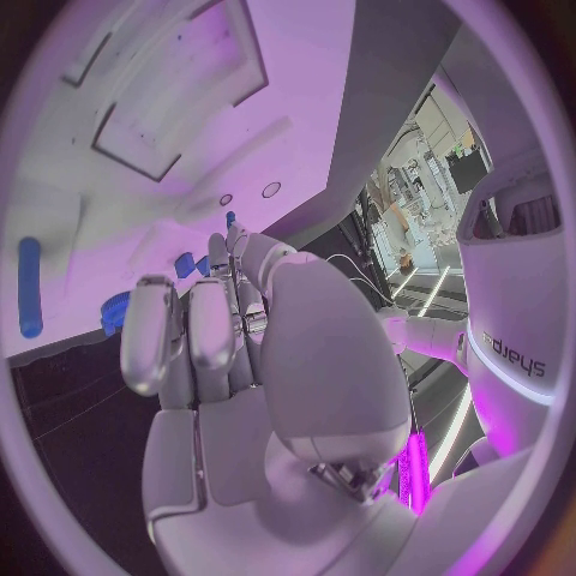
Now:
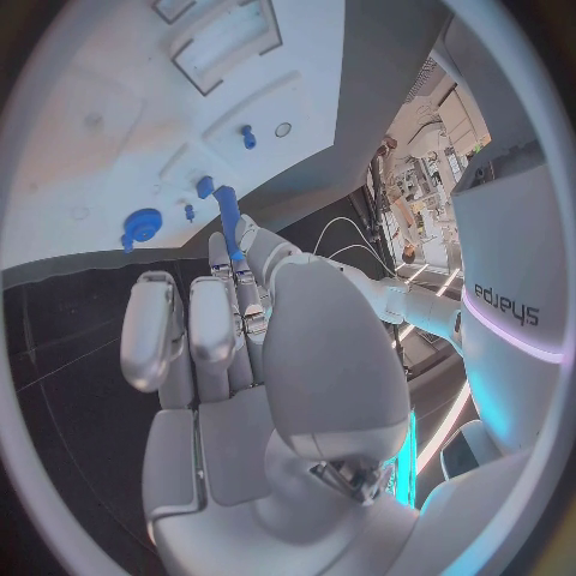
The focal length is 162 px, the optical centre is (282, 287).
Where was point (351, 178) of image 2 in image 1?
[340, 210]
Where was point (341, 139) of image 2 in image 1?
[334, 181]
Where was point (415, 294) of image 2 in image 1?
[415, 320]
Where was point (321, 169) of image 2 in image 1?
[311, 212]
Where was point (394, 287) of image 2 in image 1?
[393, 317]
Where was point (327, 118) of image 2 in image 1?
[320, 165]
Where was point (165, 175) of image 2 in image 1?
[136, 262]
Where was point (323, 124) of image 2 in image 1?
[316, 171]
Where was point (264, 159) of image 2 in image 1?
[250, 220]
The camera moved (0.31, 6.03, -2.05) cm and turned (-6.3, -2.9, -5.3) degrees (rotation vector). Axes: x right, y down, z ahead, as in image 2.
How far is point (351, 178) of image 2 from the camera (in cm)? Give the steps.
In image 1: (340, 210)
Lens distortion: too large to triangulate
Depth: about 45.8 cm
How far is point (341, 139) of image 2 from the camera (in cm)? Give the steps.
In image 1: (334, 181)
Lens distortion: too large to triangulate
Depth: about 24.3 cm
